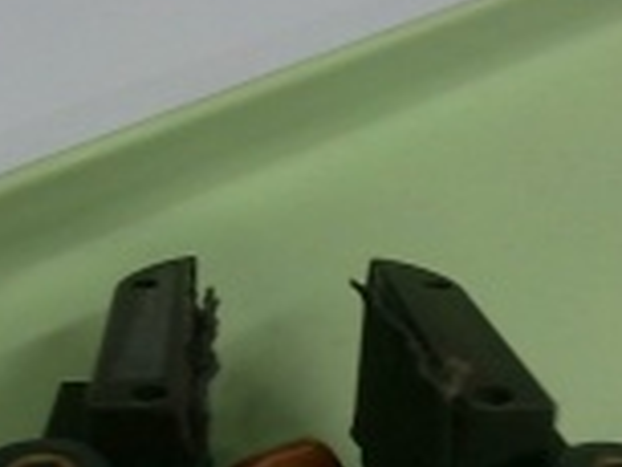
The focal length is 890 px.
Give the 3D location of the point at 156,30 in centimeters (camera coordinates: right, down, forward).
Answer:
(-2.7, -3.5, 15.6)

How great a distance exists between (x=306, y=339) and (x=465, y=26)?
0.06 meters

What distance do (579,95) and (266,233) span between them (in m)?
0.07

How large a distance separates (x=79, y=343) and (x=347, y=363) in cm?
3.7

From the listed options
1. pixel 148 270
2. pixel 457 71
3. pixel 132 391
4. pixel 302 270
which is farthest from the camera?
pixel 457 71

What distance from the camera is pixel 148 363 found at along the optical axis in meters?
0.08

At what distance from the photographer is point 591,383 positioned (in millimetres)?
130

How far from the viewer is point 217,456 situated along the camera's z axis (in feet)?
0.34

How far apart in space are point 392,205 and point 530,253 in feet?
0.07

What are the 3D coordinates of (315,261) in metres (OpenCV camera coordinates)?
(0.000, 0.004, 0.131)

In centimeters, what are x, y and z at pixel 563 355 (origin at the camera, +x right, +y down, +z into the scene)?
(3.6, 1.8, 13.2)

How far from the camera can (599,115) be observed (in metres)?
0.16

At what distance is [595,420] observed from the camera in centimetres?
12.7

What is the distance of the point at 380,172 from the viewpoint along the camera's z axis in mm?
143

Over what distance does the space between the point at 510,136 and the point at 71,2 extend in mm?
79

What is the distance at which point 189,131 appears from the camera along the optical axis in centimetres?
12.7

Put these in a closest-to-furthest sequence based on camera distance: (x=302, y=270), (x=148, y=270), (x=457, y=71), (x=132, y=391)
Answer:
(x=132, y=391) < (x=148, y=270) < (x=302, y=270) < (x=457, y=71)

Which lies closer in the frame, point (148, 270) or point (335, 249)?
point (148, 270)

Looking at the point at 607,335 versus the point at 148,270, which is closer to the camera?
the point at 148,270

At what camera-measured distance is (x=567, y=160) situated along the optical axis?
0.15 metres

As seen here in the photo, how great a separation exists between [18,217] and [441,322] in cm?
5.9

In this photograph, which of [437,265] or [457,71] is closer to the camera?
[437,265]

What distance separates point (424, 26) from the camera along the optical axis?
148mm
